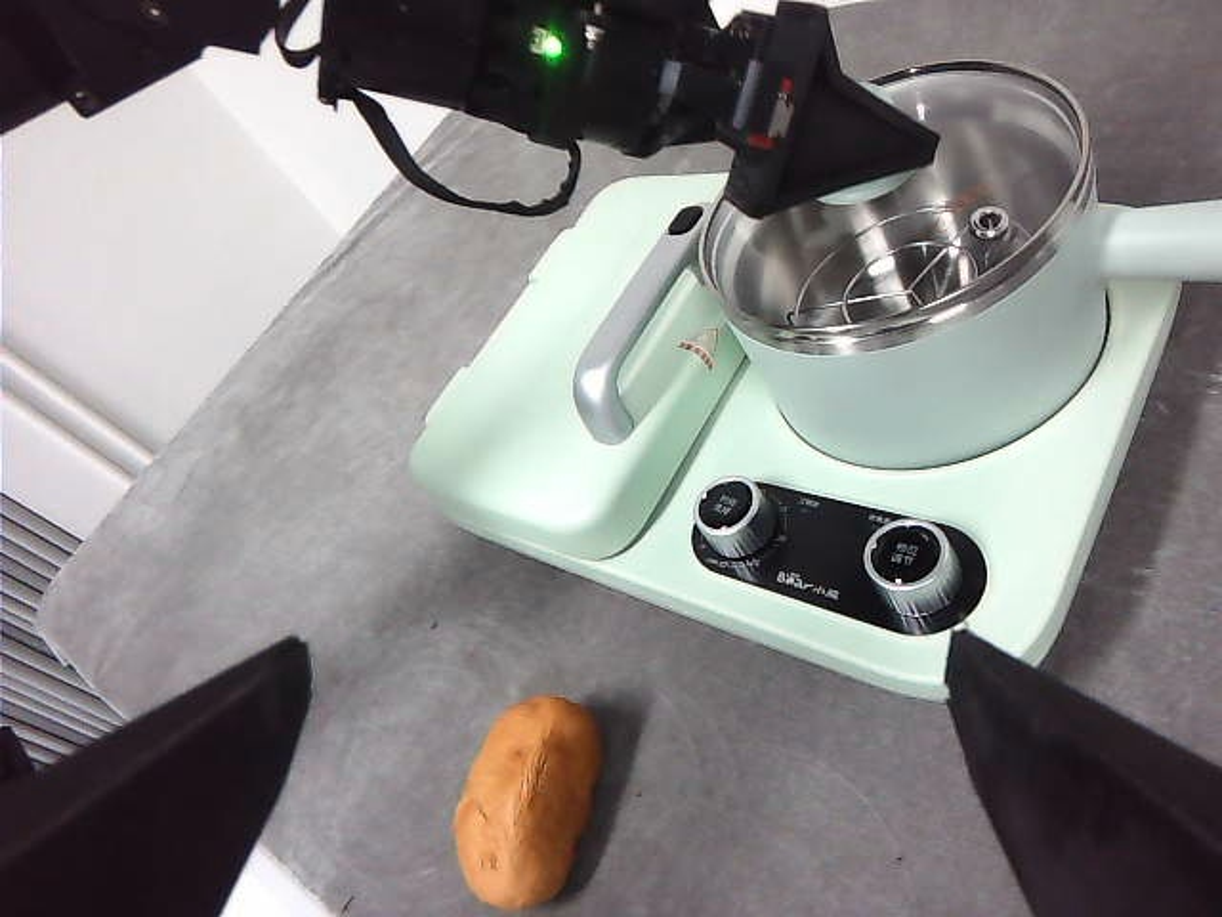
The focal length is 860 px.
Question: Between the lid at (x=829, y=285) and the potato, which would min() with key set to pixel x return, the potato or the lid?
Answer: the potato

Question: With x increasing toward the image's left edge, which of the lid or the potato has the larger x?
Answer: the potato

